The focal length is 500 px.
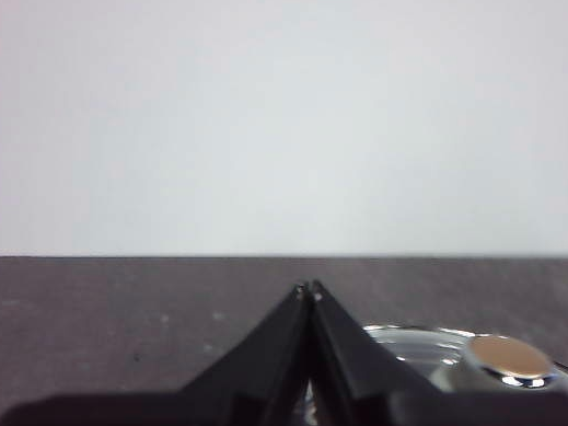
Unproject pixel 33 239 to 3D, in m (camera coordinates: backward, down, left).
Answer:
(-0.760, 0.038, 0.370)

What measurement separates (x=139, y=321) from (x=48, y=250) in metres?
0.244

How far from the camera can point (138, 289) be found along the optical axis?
0.697 m

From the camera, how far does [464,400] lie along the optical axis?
0.056 metres

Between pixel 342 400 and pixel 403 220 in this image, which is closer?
pixel 342 400

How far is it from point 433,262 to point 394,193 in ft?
0.487

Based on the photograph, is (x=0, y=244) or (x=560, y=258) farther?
(x=560, y=258)

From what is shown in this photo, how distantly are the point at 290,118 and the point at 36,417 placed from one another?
2.482 feet

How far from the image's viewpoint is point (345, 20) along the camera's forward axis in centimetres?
75.4

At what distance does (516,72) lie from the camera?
840 mm

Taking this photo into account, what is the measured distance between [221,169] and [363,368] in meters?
0.725

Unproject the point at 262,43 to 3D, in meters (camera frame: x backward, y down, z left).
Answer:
(-0.742, -0.255, 0.033)

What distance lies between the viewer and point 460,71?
821 millimetres

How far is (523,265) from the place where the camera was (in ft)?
3.062

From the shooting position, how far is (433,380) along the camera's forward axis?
0.274m

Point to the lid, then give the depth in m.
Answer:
[431, 349], 0.366 m

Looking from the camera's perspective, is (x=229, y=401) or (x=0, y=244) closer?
(x=229, y=401)

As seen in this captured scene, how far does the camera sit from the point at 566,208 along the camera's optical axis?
3.192ft
